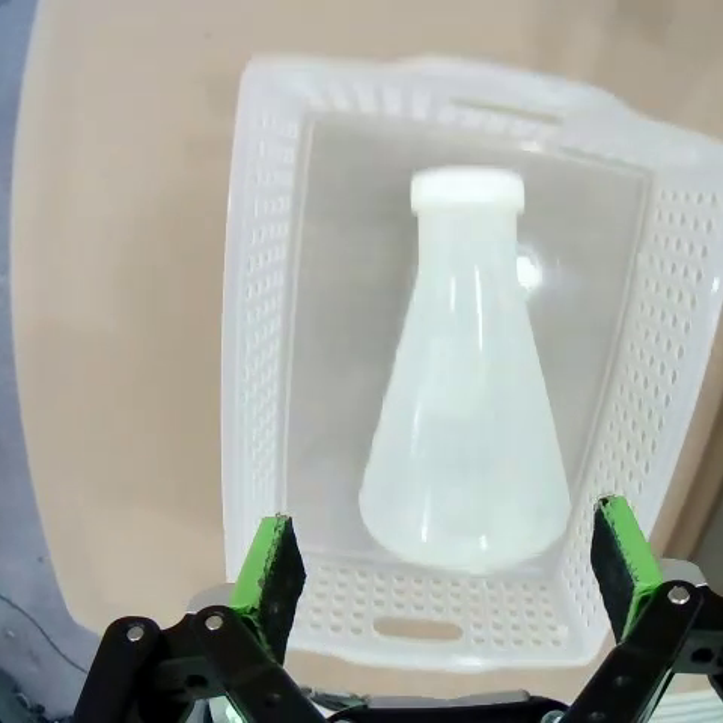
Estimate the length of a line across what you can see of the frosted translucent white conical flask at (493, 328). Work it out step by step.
Real size ~ 17.4 cm
Edges: (453, 568), (519, 176)
Size in the image = sqrt((519 - 453)**2 + (568 - 176)**2) = 398 px
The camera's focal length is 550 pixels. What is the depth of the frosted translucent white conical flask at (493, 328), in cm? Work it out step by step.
Distance = focal length * real size / size in the image = 550 * 17.4 / 398 = 24.0 cm
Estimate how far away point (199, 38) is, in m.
0.23
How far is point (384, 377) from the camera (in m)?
0.30
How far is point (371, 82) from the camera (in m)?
0.19
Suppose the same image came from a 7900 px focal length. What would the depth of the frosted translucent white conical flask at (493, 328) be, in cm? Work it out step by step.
Distance = focal length * real size / size in the image = 7900 * 17.4 / 398 = 345.4 cm
